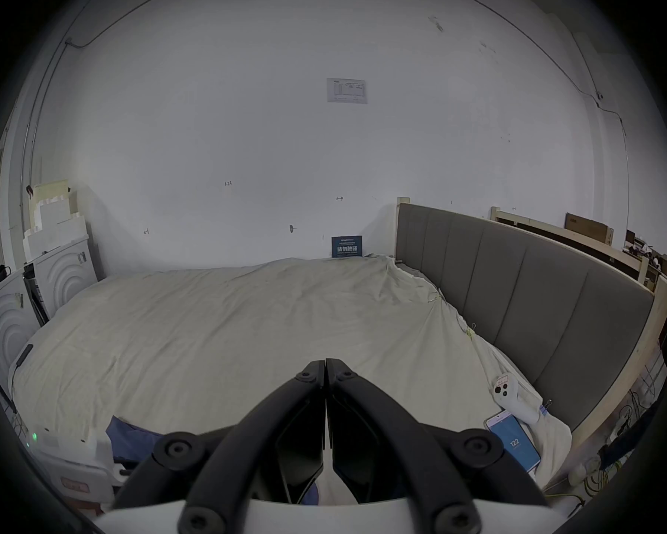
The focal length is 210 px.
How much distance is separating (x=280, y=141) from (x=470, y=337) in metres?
1.179

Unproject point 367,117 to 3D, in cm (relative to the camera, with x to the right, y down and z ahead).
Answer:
(18.9, -82.5, 97.6)

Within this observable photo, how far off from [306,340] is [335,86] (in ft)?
4.094

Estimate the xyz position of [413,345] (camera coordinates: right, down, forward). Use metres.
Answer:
(0.198, 0.192, 0.476)

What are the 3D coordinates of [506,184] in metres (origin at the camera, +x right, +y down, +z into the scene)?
(1.347, -0.648, 1.200)

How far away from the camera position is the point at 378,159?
1068 mm

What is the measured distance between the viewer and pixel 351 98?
92.5 cm

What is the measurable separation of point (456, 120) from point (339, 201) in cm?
98.9

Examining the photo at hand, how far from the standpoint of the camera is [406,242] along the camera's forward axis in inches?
39.03

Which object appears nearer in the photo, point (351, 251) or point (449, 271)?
point (449, 271)

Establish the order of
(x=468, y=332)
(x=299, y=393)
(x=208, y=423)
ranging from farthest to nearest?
(x=468, y=332) → (x=208, y=423) → (x=299, y=393)

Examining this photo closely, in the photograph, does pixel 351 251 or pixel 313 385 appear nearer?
pixel 313 385

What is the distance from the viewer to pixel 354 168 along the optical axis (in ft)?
3.519

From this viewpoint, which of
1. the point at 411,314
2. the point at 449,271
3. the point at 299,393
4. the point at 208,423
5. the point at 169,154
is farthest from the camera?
the point at 169,154

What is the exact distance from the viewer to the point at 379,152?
1.055 metres

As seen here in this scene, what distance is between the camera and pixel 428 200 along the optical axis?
46.73 inches

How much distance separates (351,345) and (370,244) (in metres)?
0.822

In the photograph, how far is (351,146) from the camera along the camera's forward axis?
3.374ft

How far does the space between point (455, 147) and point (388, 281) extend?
1041 mm

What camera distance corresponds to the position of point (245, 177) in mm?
1009

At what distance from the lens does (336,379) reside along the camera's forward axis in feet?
0.267

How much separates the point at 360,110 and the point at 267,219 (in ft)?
2.640

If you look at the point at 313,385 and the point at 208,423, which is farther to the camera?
the point at 208,423
